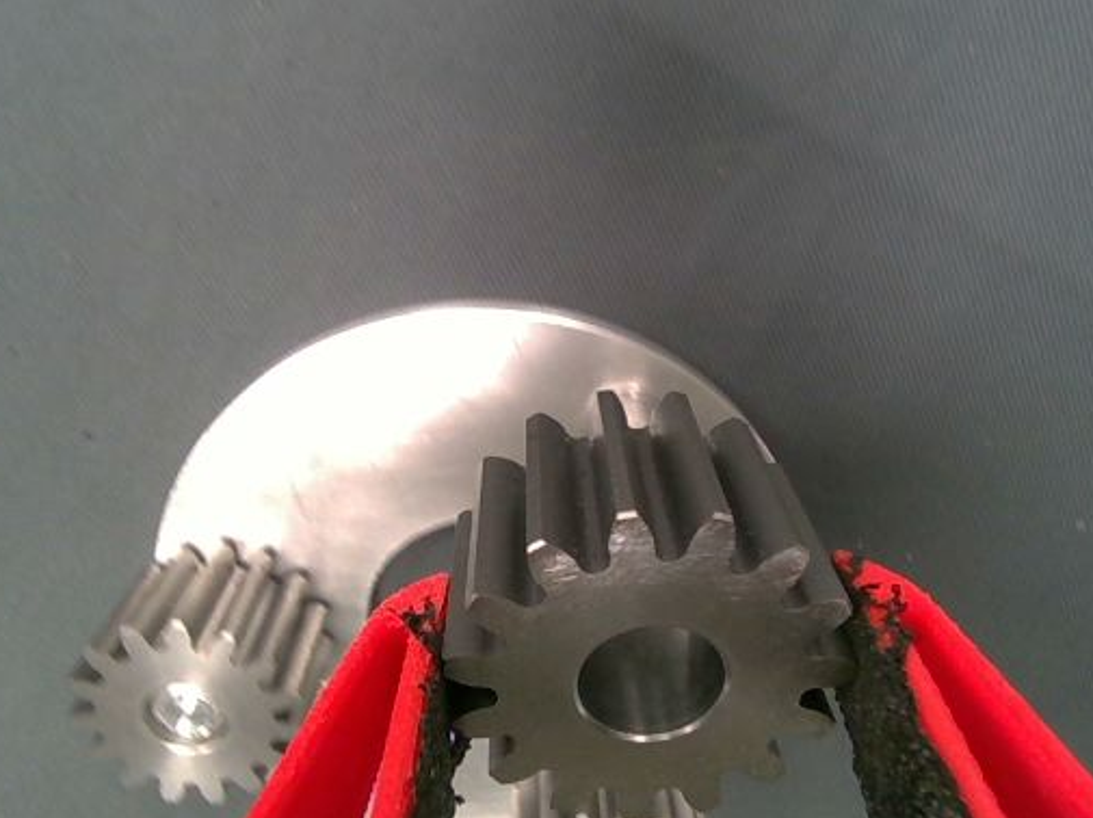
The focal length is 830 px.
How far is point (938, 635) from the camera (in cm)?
7.3
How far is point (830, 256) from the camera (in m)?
0.159
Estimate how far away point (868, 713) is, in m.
0.079
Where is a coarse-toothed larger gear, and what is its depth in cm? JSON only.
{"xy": [648, 613], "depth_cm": 7.8}
